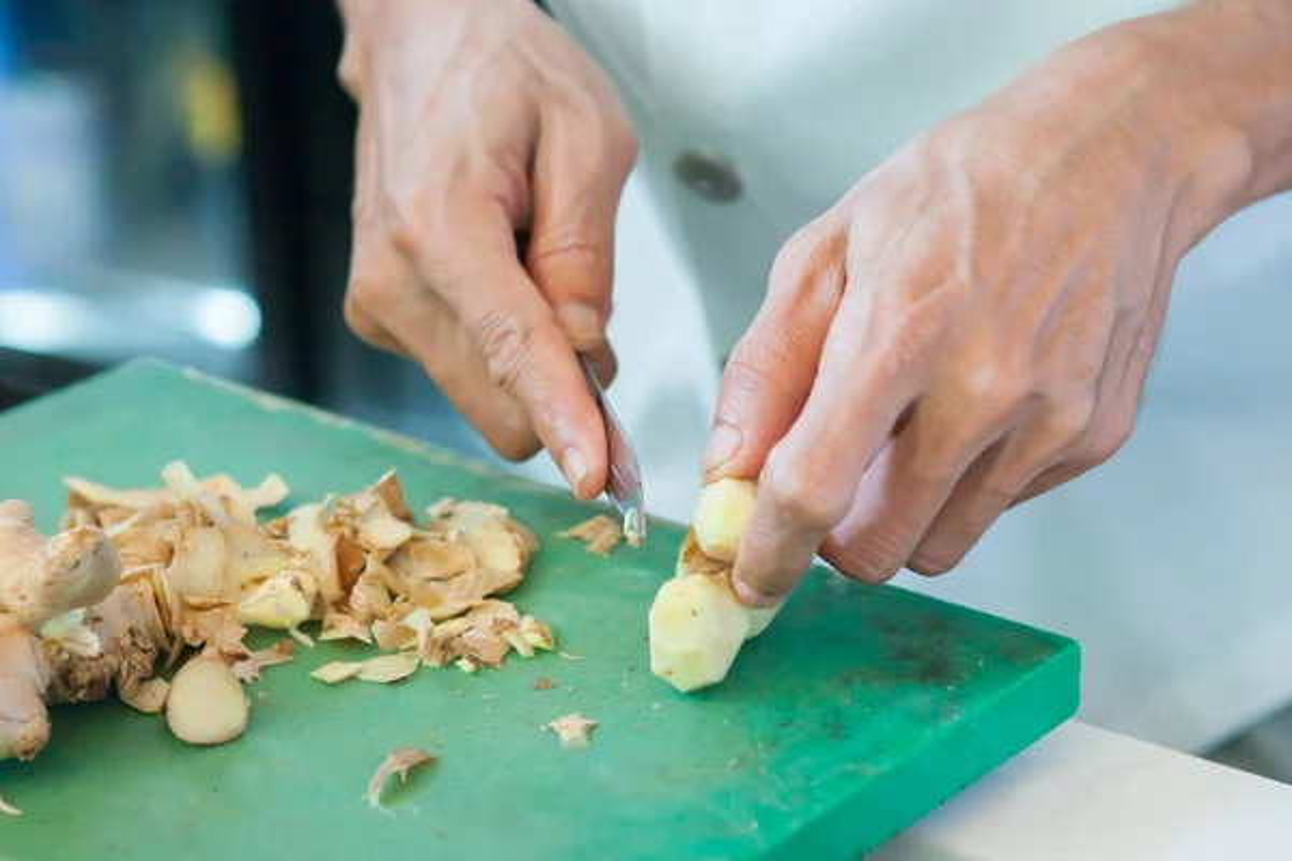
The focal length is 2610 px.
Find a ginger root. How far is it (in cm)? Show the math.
Position in the image: (705, 595)
Edges: (685, 692), (731, 481)
Size in pixels = sqrt((731 - 685)**2 + (692 - 481)**2) = 216 px
Actual size ~ 6.1 cm
Depth = focal length * actual size / size in pixels = 2610 * 6.1 / 216 = 73.7 cm
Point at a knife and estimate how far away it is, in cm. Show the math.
Position in the image: (621, 466)
Edges: (586, 358), (640, 543)
Size in pixels = sqrt((640 - 586)**2 + (543 - 358)**2) = 193 px
Actual size ~ 6.0 cm
Depth = focal length * actual size / size in pixels = 2610 * 6.0 / 193 = 81.1 cm
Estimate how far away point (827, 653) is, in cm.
76.9
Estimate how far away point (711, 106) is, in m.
0.966
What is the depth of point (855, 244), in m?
0.720
